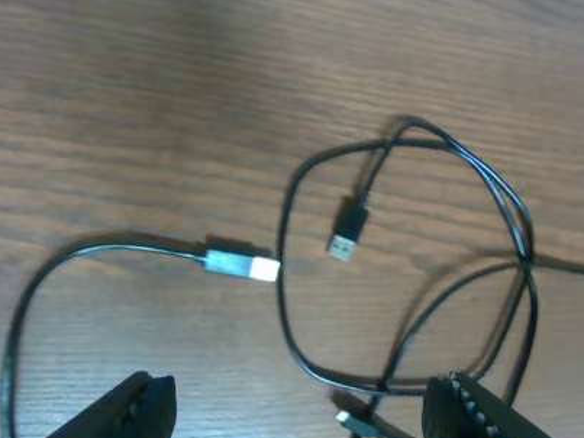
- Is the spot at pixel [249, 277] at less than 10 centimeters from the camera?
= no
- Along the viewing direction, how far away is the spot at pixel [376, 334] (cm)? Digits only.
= 28.6
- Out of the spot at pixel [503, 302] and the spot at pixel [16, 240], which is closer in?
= spot at pixel [16, 240]
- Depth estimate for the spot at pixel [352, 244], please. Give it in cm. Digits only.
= 28.3
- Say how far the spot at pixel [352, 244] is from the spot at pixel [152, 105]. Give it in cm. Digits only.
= 14.0
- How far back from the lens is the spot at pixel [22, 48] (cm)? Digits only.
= 25.1
